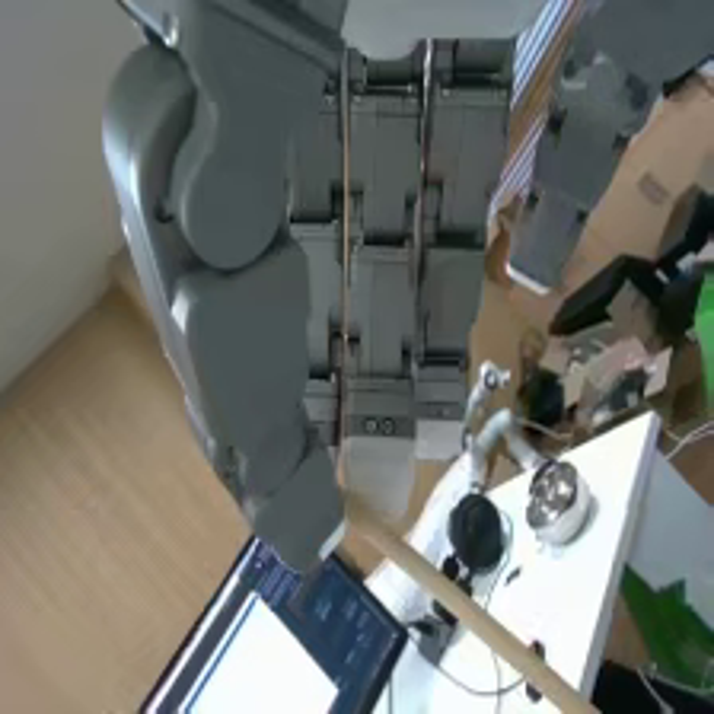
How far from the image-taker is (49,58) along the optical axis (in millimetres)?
1604

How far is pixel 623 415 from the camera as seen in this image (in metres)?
1.924

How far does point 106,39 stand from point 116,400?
1.423 metres

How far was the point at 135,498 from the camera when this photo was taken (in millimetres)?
2384

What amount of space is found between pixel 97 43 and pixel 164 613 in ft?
6.669

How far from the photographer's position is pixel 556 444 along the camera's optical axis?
274.0 cm

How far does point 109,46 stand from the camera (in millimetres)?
1805

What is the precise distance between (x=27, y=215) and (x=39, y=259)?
24.7 cm

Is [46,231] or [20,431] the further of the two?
[20,431]

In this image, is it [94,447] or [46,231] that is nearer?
[46,231]

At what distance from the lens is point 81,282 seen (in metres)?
2.434

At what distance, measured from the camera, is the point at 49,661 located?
211.0 cm

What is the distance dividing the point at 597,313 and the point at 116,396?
2668 mm

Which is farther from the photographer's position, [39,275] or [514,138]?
[514,138]

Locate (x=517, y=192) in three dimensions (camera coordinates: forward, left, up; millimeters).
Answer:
(2983, -1070, 841)

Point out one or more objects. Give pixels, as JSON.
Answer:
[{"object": "wooden chopstick", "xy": [463, 604]}]

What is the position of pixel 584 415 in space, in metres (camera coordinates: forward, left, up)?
(2.018, -1.036, -0.211)

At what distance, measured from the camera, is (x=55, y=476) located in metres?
2.332
